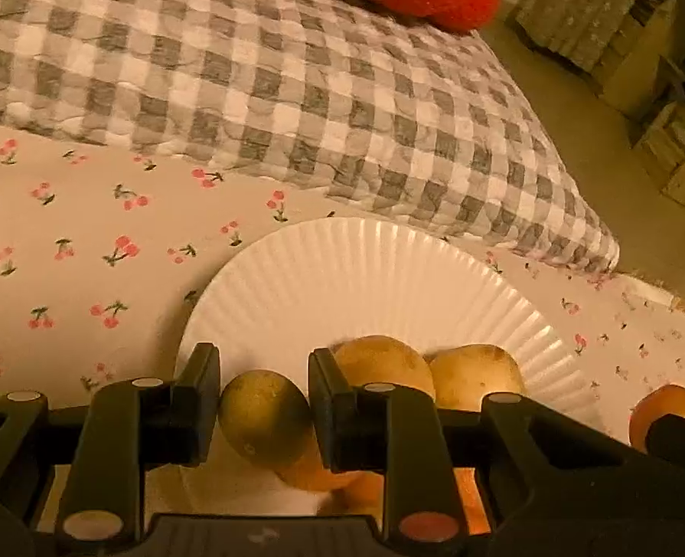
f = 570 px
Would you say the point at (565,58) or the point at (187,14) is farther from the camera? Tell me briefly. The point at (565,58), I'd say.
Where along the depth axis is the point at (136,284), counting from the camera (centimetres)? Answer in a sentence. The camera is 26cm from the point at (136,284).
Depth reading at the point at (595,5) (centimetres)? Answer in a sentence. I'd say 192cm.
